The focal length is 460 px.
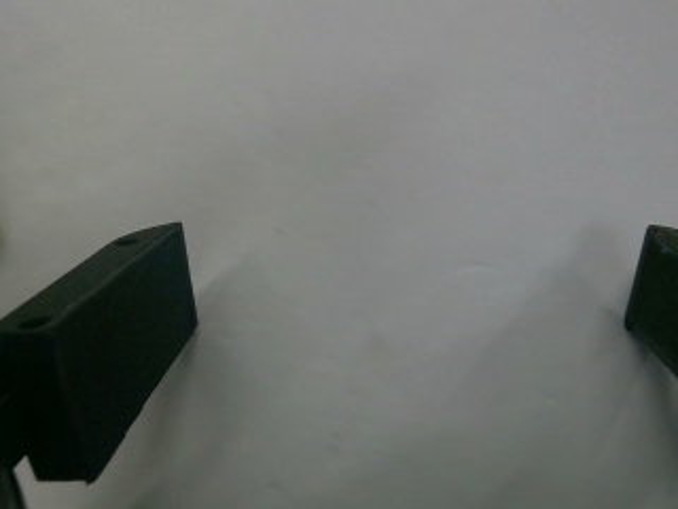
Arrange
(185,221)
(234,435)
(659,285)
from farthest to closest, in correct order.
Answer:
(185,221), (234,435), (659,285)

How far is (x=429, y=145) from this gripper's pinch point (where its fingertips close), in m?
0.032

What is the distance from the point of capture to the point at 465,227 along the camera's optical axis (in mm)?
107

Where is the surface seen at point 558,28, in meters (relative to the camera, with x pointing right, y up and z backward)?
(0.066, 0.068, -0.133)

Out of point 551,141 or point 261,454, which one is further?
point 551,141

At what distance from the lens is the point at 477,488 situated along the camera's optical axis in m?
0.084

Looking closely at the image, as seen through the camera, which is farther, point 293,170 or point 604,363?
point 293,170

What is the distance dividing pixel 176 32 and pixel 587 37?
12.3cm

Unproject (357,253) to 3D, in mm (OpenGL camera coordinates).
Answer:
(4, 0, -107)

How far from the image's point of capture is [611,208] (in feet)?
0.348

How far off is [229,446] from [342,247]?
48 mm

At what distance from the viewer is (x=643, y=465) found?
0.082m

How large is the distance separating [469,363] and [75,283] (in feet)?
0.235

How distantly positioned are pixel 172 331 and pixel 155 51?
9.5 centimetres

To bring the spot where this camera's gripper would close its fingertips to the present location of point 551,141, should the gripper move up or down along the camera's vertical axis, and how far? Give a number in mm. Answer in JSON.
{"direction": "up", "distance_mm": 32}

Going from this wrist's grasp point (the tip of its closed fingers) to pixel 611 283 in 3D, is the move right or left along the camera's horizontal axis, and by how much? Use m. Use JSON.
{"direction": "right", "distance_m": 0.041}

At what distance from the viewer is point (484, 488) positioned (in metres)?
0.084

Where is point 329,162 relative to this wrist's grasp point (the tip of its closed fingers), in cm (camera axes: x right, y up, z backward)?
(-2.3, 2.6, -0.8)

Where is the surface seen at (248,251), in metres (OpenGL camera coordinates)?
(-0.021, 0.001, -0.110)

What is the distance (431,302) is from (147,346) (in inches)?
2.22

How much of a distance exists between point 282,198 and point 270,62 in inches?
1.82

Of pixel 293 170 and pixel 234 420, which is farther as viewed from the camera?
pixel 293 170

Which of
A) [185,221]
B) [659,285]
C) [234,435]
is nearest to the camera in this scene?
[659,285]

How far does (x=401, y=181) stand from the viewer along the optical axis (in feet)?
0.374

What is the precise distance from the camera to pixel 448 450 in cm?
8.7

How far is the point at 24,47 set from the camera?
144 millimetres

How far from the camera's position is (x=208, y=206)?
4.55 inches
